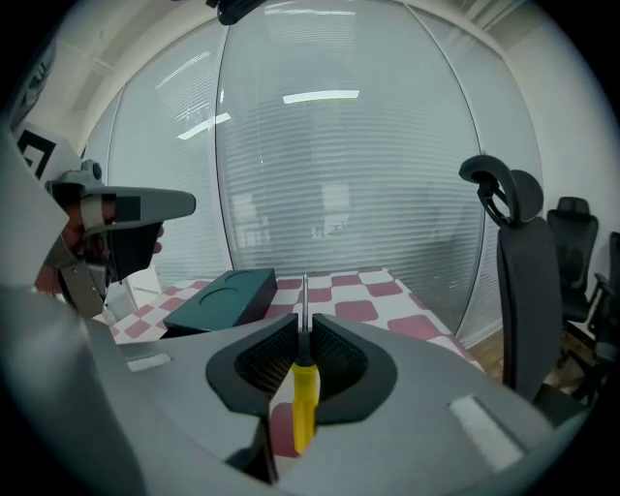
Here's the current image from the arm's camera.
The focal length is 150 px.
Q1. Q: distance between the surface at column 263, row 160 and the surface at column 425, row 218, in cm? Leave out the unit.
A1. 58

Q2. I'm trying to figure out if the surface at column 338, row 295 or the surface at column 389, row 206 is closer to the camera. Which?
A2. surface at column 338, row 295

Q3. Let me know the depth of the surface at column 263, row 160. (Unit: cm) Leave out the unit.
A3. 42

